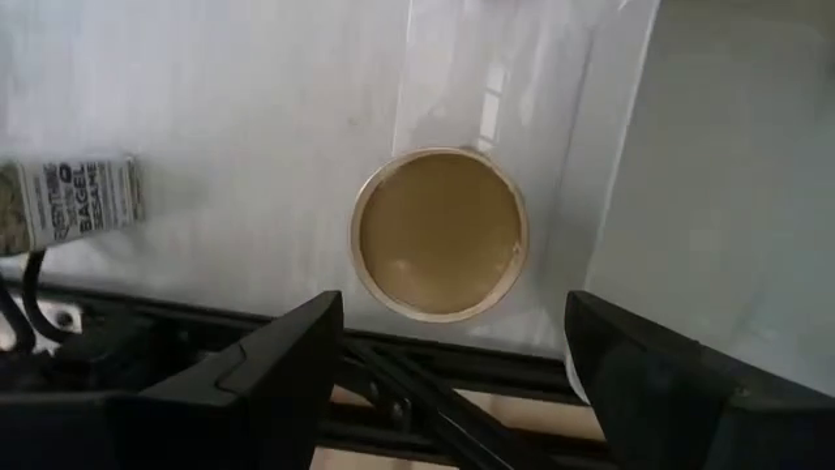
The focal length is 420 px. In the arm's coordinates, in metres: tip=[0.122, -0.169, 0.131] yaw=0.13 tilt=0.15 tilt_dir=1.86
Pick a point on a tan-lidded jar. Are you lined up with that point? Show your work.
Tan-lidded jar: pixel (439, 221)
Going straight down, the gripper lands at: (452, 271)
Gap right in the image: about -0.005 m
Gap up in the image: about 0.018 m
Image right, in the arm's axes = (cos(yaw), sin(yaw)) = (cos(0.13), sin(0.13)) = (0.992, 0.130)
Image up, in the arm's axes = (-sin(yaw), cos(yaw)) = (-0.130, 0.992)
Move = gap right * image right + gap up * image up = -0.005 * (0.992, 0.130) + 0.018 * (-0.130, 0.992) = (-0.007, 0.017) m
Target = tip + move = (0.122, -0.169) + (-0.007, 0.017) = (0.115, -0.152) m
Length of the move = sqrt((-0.007)^2 + 0.017^2) = 0.018 m
Lined up (within 0.02 m)? 0.018 < 0.02, so yes
